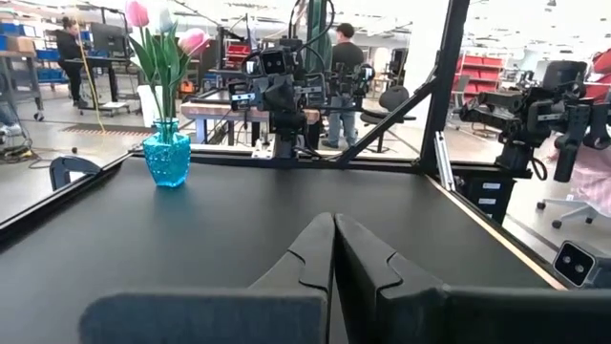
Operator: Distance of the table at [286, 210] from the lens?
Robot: 55.0cm
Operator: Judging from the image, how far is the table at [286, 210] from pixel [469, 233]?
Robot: 30.8cm
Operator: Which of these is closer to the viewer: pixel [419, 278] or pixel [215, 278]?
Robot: pixel [419, 278]
